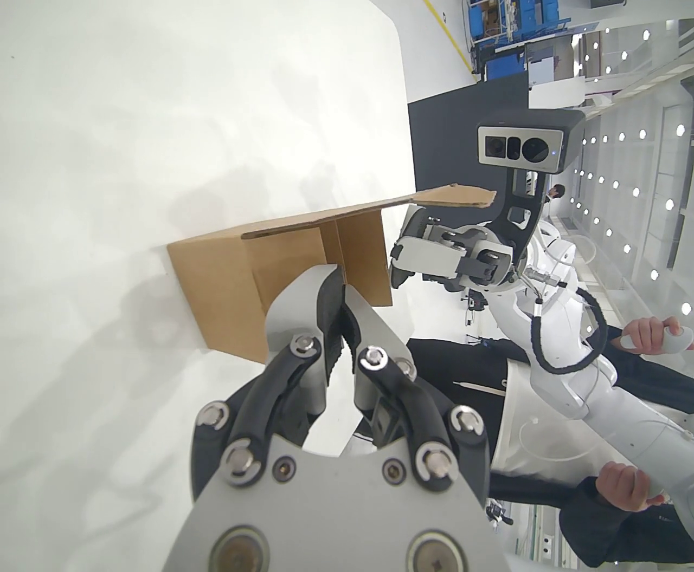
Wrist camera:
Checking the small open-topped brown cardboard carton at 216,281 against point 543,452, the farther from the camera turns out to be point 543,452.
A straight line from the small open-topped brown cardboard carton at 216,281 to point 149,182 would be 8.1 cm long.
Measured from the camera, point 386,394 is 7.6 cm away.
Along the camera's viewing axis, point 149,182 is 16.0 cm out.
